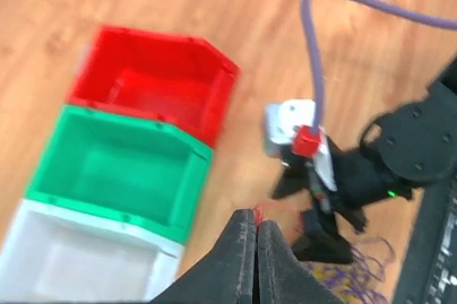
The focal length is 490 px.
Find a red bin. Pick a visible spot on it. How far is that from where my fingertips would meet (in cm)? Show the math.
Where the fingertips would meet: at (256, 224), depth: about 14.9 cm
Red bin: at (155, 76), depth: about 67.8 cm
Ahead = object depth - fingertip depth = 67.8 - 14.9 = 52.9 cm
Right of the fingertips: about -14.2 cm
Down from the fingertips: about -13.9 cm
Distance = sqrt(ahead^2 + right^2 + down^2) = sqrt(52.9^2 + (-14.2)^2 + (-13.9)^2) = 56.5 cm
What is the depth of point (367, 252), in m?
0.566
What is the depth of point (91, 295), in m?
0.567
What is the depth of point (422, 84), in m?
0.643
